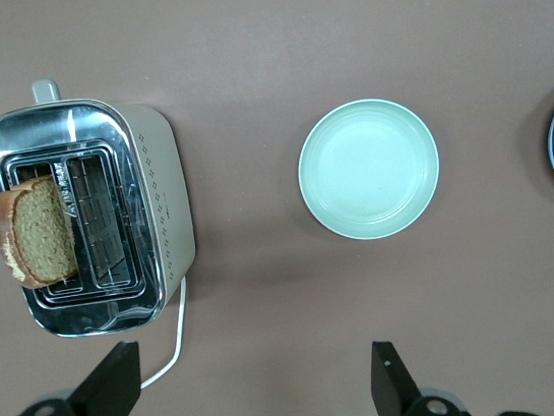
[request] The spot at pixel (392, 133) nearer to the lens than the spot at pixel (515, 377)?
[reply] yes
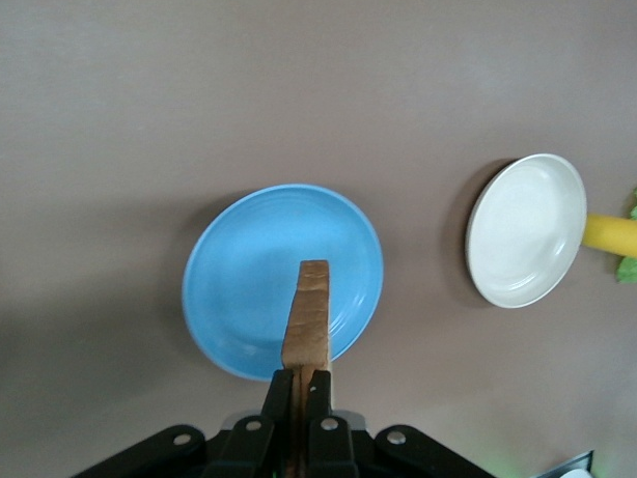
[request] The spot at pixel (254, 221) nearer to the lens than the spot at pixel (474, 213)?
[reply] yes
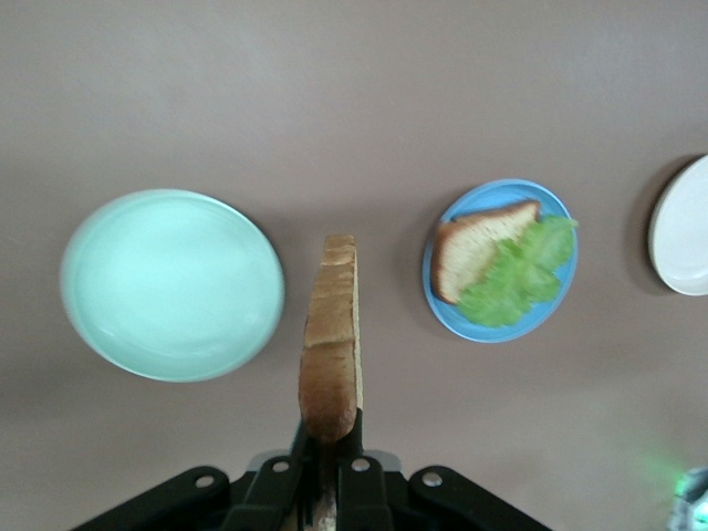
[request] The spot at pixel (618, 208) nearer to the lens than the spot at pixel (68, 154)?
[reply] no
